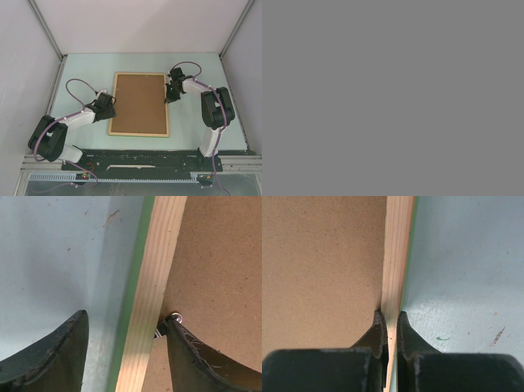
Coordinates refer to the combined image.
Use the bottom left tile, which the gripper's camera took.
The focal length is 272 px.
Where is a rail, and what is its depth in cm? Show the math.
Pixel: (161, 256)
Opposite edges: (126, 288), (162, 297)
Apparent size = √((162 - 126)² + (297 - 288)²) = 37 px
Actual size ≈ 2.0 cm
Distance = focal length · actual size / apparent size = 272 · 2.0 / 37 = 14.7 cm
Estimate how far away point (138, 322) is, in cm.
14.6
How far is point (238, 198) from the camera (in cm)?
14.5
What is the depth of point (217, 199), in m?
0.144
